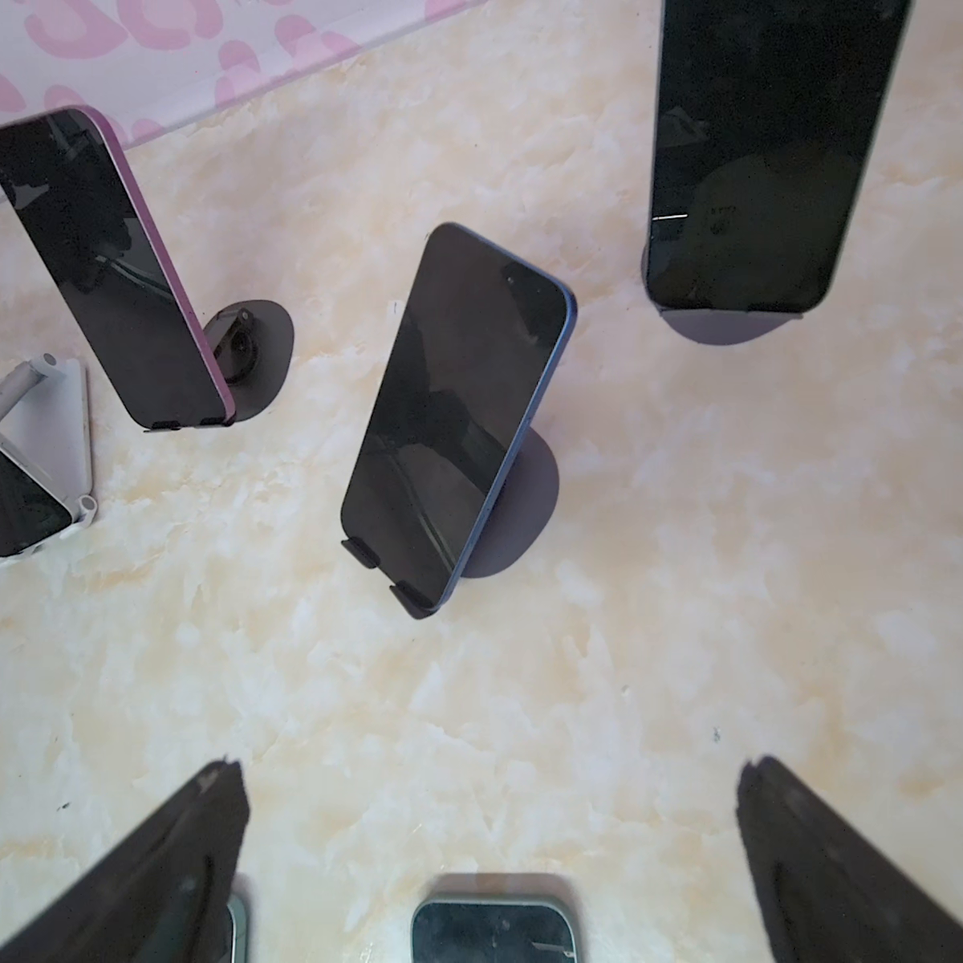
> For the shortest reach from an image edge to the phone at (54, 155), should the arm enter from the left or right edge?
Left.
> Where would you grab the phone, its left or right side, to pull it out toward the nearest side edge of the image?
Left.
